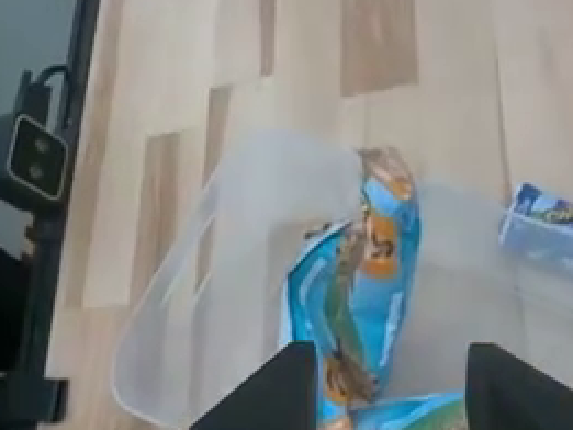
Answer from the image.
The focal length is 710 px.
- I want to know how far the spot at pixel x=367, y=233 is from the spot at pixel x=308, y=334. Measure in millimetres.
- 64 millimetres.
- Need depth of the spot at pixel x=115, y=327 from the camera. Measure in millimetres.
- 417 millimetres.
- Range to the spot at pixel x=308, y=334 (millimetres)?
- 320 millimetres.
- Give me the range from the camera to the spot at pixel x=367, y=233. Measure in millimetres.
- 282 millimetres.
